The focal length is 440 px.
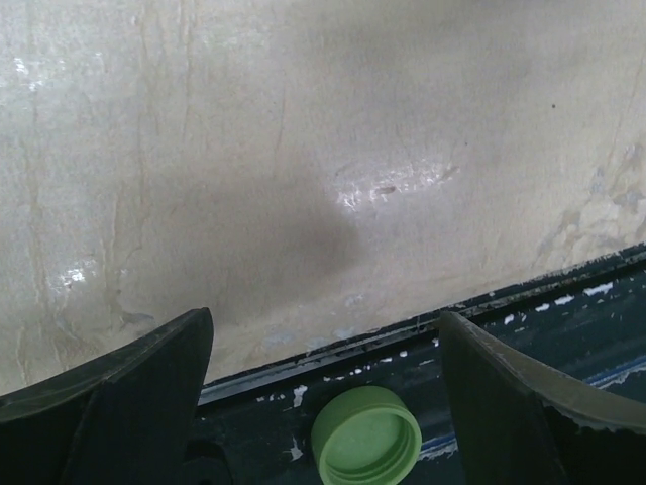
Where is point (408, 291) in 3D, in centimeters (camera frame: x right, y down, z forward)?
(3.9, 2.2, 19.7)

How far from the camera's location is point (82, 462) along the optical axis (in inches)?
2.96

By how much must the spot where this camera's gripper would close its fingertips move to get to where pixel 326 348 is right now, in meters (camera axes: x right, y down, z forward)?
(0.001, 0.022, 0.047)

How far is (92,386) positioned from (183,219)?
86 millimetres

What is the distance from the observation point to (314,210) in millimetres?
173

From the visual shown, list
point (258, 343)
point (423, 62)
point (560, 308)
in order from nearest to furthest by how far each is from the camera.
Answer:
point (423, 62) < point (258, 343) < point (560, 308)

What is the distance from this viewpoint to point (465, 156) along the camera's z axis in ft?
0.60

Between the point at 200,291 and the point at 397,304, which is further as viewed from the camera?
the point at 397,304

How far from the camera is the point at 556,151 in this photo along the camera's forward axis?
194 mm

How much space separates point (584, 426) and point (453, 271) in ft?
0.48

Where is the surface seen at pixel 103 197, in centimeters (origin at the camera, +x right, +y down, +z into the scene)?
(-7.4, -1.5, 15.2)

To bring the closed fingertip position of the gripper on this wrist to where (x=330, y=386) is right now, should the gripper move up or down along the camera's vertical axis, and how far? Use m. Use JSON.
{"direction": "down", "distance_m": 0.040}

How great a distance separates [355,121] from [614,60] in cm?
12.4

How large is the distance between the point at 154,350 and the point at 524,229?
171 millimetres

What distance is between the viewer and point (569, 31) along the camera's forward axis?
17.6cm

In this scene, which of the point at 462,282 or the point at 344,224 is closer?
the point at 344,224

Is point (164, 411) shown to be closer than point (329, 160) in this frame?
Yes

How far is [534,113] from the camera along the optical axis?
184mm

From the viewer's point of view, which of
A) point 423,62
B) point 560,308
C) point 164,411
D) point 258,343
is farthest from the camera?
point 560,308

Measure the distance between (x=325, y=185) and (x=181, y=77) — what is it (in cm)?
6.3

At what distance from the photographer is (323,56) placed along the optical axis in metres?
0.15

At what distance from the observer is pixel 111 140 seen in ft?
0.48

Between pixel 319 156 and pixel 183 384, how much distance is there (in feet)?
0.30

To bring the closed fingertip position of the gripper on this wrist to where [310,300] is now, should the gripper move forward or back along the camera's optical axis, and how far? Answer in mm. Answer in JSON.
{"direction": "forward", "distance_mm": 37}

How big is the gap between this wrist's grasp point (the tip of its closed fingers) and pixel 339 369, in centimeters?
6.0

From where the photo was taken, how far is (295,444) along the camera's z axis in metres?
0.20

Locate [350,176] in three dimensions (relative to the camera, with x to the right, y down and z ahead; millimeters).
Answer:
(11, -26, 172)
